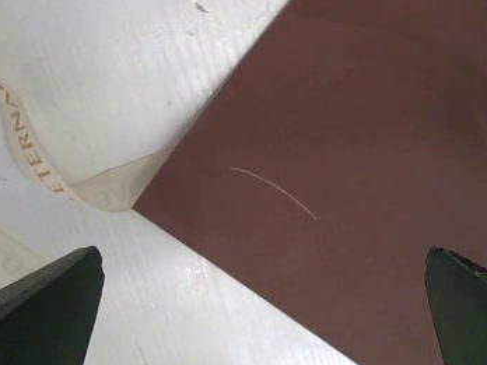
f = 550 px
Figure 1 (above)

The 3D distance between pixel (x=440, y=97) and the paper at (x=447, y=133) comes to 2cm.
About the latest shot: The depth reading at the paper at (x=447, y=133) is 33cm.
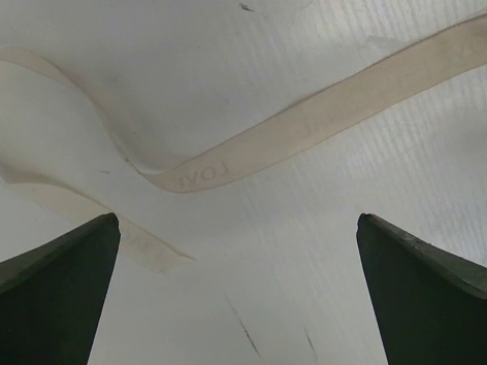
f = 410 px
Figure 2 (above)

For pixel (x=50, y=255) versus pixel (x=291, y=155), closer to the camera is pixel (x=50, y=255).
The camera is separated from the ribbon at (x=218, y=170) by 24cm.
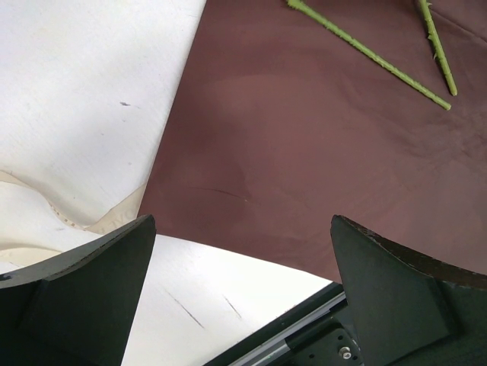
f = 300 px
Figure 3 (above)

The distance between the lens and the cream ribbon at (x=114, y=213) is 27cm.
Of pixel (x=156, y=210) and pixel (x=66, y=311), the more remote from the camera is pixel (x=156, y=210).
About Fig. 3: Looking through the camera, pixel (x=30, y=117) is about 24cm away.
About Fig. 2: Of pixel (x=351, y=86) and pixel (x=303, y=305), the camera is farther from pixel (x=303, y=305).
